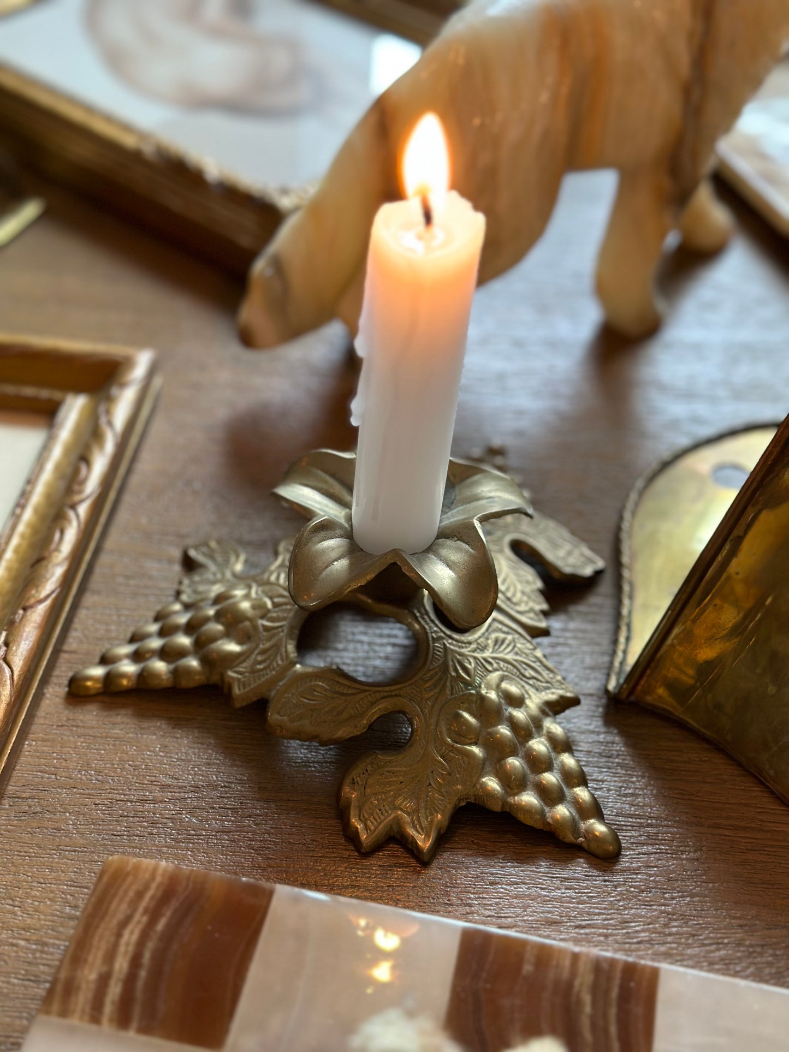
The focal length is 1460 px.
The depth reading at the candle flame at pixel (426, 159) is 30 cm.
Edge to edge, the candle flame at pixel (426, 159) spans 1 cm.
